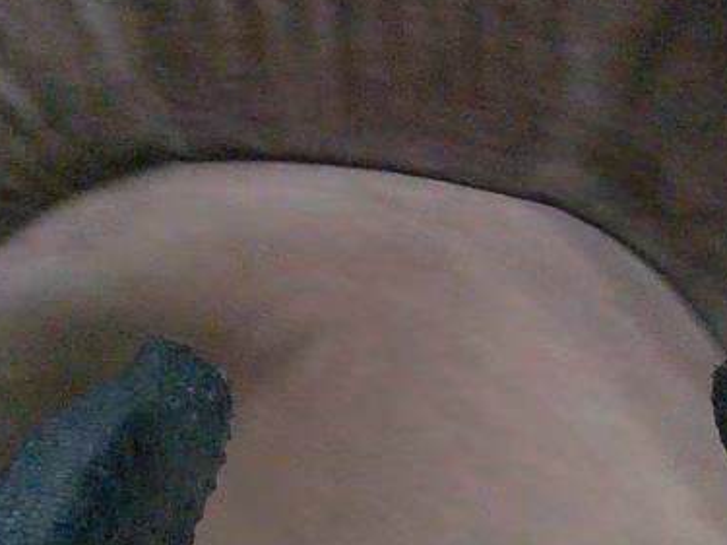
The distance from the camera to the seat cushion near (x=452, y=447) is 16.9 inches.
By my estimate, the point at (x=693, y=51) is 17.4 inches from the camera.
Of the point at (x=551, y=245) and the point at (x=477, y=346), the more remote from the camera is the point at (x=551, y=245).
